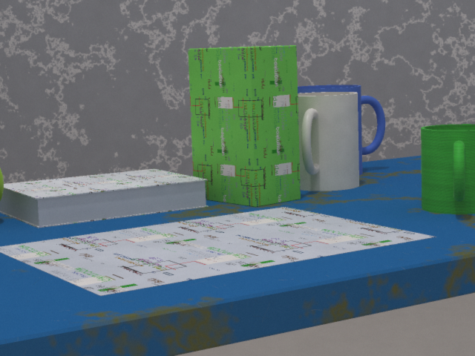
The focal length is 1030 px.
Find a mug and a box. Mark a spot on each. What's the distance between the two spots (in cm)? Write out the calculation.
Mug: pixel (328, 141), depth: about 109.6 cm
Box: pixel (246, 123), depth: about 100.7 cm
Difference in the image plane: about 8.9 cm
Depth difference = 109.6 - 100.7 = 8.9 cm
Straight-line distance = sqrt(difference in the image plane^2 + depth difference^2) = sqrt(8.9^2 + 8.9^2) = 12.6 cm
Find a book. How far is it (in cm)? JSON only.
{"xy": [101, 196], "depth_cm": 96.6}
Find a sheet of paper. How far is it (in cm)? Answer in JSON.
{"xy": [200, 248], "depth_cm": 81.7}
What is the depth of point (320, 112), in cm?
109.3
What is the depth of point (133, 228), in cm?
91.8
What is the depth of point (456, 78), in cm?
437.7
